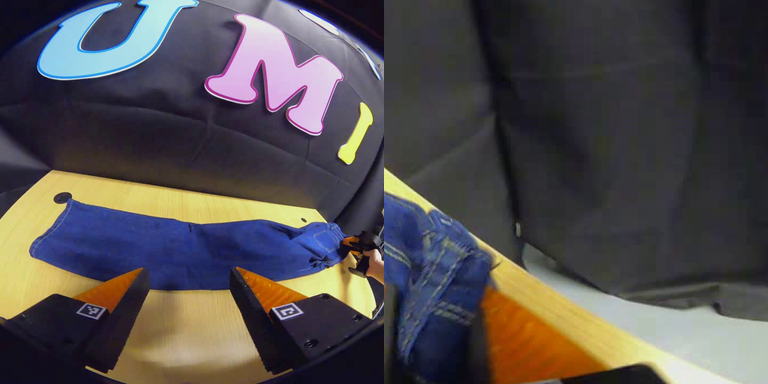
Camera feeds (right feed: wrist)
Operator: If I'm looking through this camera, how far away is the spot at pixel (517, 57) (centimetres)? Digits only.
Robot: 44.2
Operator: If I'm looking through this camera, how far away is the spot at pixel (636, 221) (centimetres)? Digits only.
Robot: 67.4
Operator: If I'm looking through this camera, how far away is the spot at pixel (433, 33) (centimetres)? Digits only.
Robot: 30.5
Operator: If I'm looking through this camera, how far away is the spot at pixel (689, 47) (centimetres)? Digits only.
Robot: 40.5
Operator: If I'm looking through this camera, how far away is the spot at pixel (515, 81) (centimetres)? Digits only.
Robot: 47.6
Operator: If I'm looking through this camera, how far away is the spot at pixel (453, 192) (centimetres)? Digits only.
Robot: 48.5
